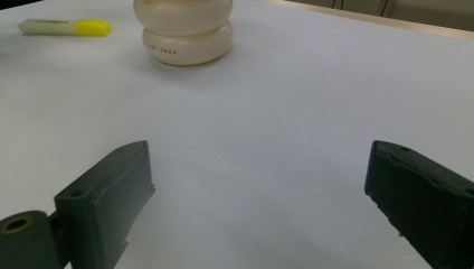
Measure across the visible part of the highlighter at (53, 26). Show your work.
Actual size ≈ 12.2 cm
Edge pixels: (19, 26), (111, 26)
Size in the image = 111 − 19 = 92 px
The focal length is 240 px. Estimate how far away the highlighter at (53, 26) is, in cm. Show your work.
Depth = focal length × actual size / size in the image = 240 × 12.2 / 92 = 31.8 cm
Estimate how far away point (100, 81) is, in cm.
24.5
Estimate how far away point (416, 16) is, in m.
1.188
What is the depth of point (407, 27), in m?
0.385
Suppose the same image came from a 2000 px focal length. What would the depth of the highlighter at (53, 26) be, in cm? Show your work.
Depth = focal length × actual size / size in the image = 2000 × 12.2 / 92 = 265.2 cm
